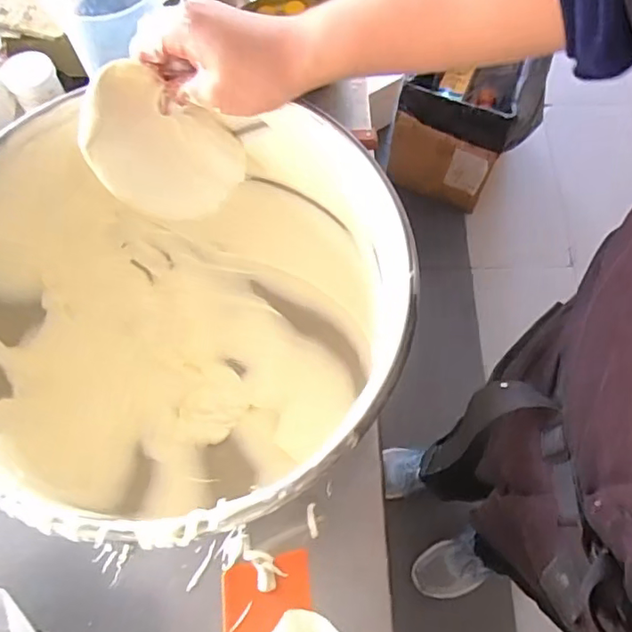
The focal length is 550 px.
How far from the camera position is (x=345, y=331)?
63.5 cm

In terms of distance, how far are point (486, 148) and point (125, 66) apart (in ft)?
4.311

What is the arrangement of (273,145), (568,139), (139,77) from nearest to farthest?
(139,77) < (273,145) < (568,139)

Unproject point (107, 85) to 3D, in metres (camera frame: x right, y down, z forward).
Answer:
(-0.154, -0.171, 0.409)

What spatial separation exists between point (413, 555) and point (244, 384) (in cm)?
92.3

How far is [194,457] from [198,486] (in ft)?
0.147

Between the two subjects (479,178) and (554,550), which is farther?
(479,178)

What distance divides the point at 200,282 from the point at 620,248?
1.609 ft

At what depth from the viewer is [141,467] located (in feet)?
1.914

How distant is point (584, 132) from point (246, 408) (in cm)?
131.4

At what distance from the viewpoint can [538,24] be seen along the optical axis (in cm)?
38.5

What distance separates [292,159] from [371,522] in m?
0.408

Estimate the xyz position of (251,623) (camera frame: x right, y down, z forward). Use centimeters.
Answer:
(-6.8, 32.6, 58.8)

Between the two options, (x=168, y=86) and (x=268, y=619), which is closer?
(x=168, y=86)

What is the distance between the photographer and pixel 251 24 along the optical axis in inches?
15.87

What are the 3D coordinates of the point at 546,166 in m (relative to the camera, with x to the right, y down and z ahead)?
(0.659, -0.427, 1.586)

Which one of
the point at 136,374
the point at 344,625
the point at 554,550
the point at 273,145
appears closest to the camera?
the point at 554,550

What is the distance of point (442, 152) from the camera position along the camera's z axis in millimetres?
1556

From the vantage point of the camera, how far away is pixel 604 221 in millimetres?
1670

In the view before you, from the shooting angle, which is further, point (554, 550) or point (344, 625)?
point (344, 625)

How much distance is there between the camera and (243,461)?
0.602 metres

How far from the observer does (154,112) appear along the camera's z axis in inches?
17.64

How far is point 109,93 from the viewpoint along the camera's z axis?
0.414 meters
